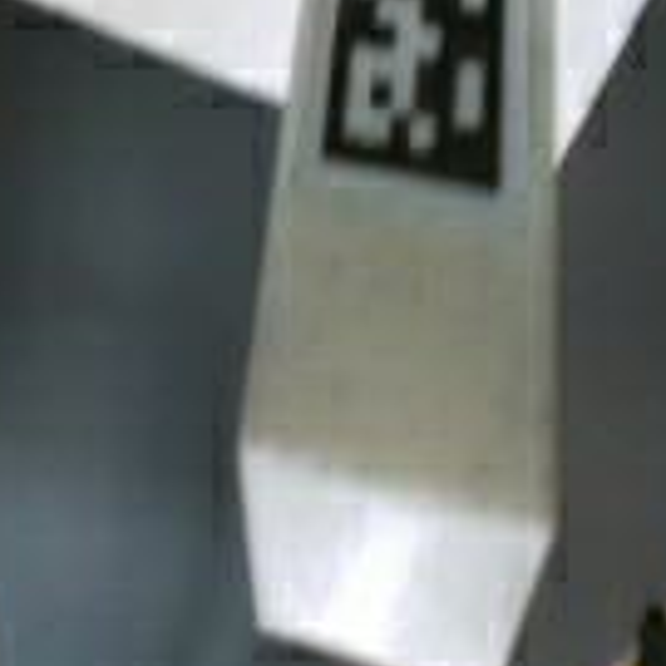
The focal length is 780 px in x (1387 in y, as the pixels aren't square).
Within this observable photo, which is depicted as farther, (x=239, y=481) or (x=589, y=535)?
(x=589, y=535)

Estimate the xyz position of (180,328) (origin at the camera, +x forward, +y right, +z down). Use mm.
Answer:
(237, -47, -1)

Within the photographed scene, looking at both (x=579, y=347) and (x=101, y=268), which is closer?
(x=101, y=268)

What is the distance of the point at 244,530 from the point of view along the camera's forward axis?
0.970 ft

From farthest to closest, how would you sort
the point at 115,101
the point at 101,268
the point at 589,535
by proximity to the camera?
the point at 589,535 > the point at 101,268 > the point at 115,101

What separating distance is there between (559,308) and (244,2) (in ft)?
0.429

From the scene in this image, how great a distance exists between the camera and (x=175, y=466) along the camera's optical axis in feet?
0.897

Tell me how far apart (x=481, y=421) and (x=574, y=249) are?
15.7 centimetres

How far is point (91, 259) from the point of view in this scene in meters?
0.220

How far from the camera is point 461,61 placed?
9.2cm

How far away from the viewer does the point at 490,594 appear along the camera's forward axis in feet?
0.277

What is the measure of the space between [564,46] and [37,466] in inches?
7.79

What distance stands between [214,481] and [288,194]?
200 mm

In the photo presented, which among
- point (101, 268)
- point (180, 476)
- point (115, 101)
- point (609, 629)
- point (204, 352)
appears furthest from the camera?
point (609, 629)

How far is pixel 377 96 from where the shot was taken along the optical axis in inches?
3.56

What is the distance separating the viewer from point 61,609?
32.2 cm

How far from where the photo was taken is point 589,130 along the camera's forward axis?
205mm

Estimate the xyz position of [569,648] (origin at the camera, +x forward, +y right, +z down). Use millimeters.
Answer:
(350, 100, 75)

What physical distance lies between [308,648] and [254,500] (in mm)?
271

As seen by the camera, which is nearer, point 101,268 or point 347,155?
point 347,155

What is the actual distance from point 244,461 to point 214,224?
0.140 metres

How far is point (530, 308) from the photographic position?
0.083m

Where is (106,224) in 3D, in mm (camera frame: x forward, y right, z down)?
(213, -64, -17)
